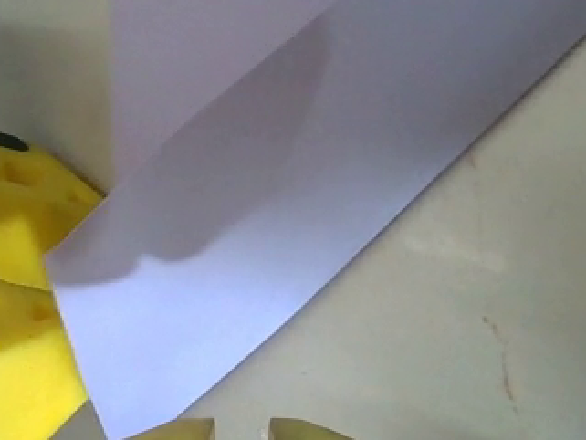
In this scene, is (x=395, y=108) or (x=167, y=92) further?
(x=167, y=92)

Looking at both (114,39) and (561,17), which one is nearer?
(561,17)

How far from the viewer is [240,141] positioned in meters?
0.132

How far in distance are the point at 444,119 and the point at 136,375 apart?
0.080 meters

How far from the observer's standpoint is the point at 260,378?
0.153 metres

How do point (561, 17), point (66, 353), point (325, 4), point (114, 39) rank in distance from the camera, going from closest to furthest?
1. point (561, 17)
2. point (325, 4)
3. point (66, 353)
4. point (114, 39)

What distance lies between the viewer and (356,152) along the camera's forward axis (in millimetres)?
114

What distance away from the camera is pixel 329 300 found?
131mm

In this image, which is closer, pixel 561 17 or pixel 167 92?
pixel 561 17

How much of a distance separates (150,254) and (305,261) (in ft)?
0.111

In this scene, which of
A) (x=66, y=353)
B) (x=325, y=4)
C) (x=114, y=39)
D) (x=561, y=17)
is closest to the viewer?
(x=561, y=17)

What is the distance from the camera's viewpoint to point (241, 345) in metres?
0.147

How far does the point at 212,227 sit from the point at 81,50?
0.056 m

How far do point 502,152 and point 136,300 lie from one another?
7.6 cm

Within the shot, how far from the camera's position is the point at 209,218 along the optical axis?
14.3 cm

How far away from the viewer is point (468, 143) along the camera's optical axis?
10.2cm

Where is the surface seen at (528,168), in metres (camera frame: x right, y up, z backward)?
(0.031, 0.007, -0.098)

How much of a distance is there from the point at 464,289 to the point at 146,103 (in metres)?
0.078

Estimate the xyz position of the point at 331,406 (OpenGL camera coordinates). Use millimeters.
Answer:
(7, -36, -139)

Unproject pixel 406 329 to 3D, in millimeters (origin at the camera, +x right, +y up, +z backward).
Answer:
(18, -18, -121)

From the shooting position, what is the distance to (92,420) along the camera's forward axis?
218 mm

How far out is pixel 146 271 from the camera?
14.2cm

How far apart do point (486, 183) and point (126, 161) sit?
88mm
